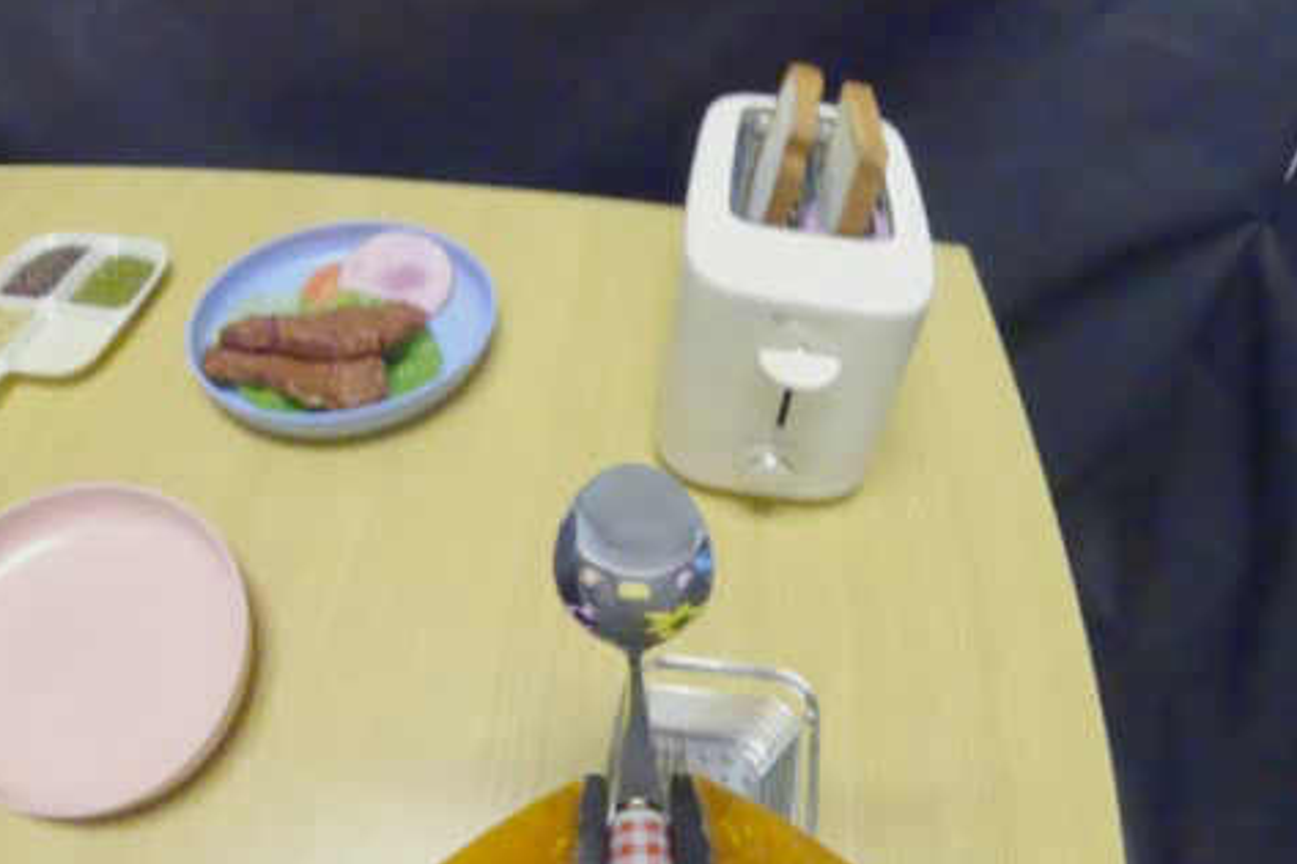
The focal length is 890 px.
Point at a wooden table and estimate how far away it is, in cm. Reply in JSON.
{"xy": [426, 610], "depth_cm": 43.1}
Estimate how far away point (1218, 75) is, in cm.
67.2
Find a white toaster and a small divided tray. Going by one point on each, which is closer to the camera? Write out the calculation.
White toaster: pixel (793, 319), depth ≈ 40.4 cm
Small divided tray: pixel (53, 303), depth ≈ 54.1 cm
Comparison: 40.4 < 54.1
Closer: white toaster
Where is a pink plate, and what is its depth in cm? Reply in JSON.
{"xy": [78, 651], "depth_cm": 36.8}
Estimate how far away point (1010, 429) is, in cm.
56.3
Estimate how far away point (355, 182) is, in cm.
72.4
